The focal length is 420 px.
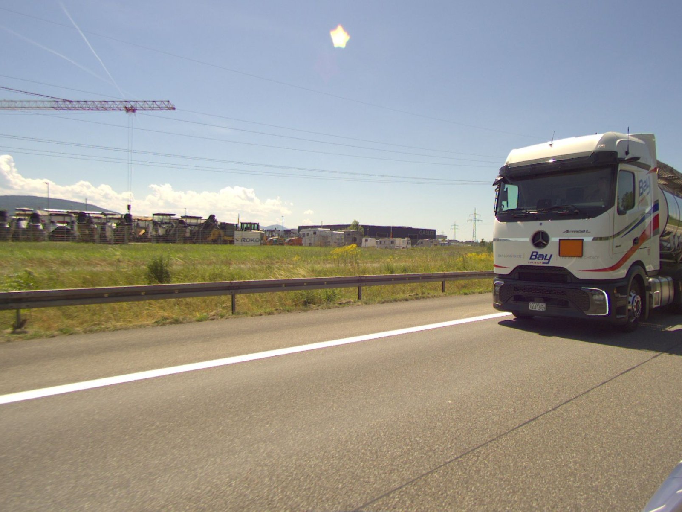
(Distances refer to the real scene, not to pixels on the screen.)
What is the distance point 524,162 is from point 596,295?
9.76ft

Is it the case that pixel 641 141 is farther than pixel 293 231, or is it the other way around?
pixel 293 231

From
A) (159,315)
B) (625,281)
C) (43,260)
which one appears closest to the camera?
(625,281)

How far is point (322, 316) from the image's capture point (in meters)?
9.54

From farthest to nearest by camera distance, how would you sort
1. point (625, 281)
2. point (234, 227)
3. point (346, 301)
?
1. point (234, 227)
2. point (346, 301)
3. point (625, 281)

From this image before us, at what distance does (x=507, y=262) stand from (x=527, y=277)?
68 centimetres

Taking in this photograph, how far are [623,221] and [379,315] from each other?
5107 millimetres

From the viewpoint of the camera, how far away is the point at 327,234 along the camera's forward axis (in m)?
63.2

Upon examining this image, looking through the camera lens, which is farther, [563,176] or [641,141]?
[563,176]

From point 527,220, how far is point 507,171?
4.01 feet

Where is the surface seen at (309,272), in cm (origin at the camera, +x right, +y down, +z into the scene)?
(-100, 51, 1359)

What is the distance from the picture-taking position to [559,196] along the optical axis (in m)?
9.81

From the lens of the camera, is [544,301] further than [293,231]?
No

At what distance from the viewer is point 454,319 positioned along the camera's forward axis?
368 inches

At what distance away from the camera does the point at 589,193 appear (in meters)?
9.32

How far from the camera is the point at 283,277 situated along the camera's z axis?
13334mm

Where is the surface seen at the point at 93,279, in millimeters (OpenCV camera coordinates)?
(-6749, 615, 11803)

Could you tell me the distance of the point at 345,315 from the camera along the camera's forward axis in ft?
31.6

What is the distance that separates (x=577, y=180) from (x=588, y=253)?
9.32 ft

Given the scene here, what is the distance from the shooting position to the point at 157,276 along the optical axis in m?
12.7

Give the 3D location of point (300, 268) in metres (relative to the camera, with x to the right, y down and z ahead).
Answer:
(-1.50, 0.45, 15.89)

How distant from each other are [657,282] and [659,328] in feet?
5.09

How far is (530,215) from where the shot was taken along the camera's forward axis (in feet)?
27.7
